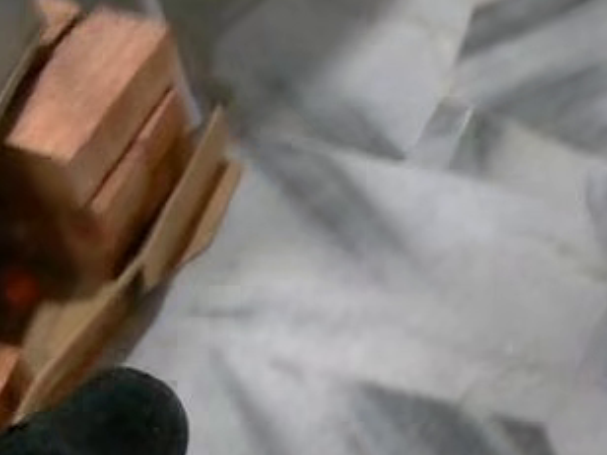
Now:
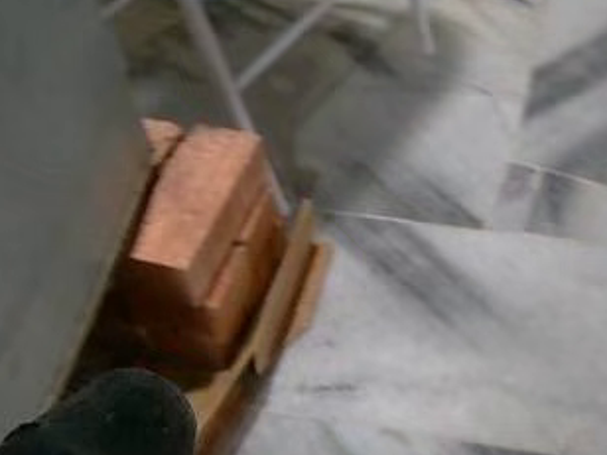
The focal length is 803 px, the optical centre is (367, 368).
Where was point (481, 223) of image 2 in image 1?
[403, 157]
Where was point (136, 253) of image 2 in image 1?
[13, 139]
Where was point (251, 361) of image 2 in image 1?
[139, 275]
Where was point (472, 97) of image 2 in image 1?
[407, 27]
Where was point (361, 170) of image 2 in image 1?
[282, 88]
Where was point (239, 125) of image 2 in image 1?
[147, 12]
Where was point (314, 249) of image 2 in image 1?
[223, 166]
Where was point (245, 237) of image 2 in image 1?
[142, 137]
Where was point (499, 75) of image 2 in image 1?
[438, 8]
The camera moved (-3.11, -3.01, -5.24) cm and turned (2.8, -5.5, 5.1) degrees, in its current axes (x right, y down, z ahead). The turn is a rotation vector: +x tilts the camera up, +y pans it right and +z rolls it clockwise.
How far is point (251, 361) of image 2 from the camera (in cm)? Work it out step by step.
Match in image 1: (139, 275)
Lens distortion: small
Corrected for the turn = (139, 275) rotated by (-2.8, 5.5, -5.1) degrees = (216, 333)
Parallax in x = 216 - 251 = -35 px
Pixels from centre = 216 - 367 = -151 px
Depth = (focal length * move right - pixels from centre * move ahead) / parallax = (803 * (-3.11) - (-151) * (-5.24)) / (-35) = (-2497.33 - 791.24) / (-35) = -3288.57 / (-35) = 94.0 cm
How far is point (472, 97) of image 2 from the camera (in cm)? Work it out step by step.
Match in image 1: (407, 27)
Lens distortion: small
Corrected for the turn = (407, 27) rotated by (-2.8, 5.5, -5.1) degrees = (455, 64)
Parallax in y = 64 - 97 = -33 px
Pixels from centre = 64 - 368 = -304 px
Depth = (focal length * move down - pixels from centre * move ahead) / parallax = (803 * (-3.01) - (-304) * (-5.24)) / (-33) = (-2417.03 - 1592.96) / (-33) = -4009.99 / (-33) = 121.5 cm
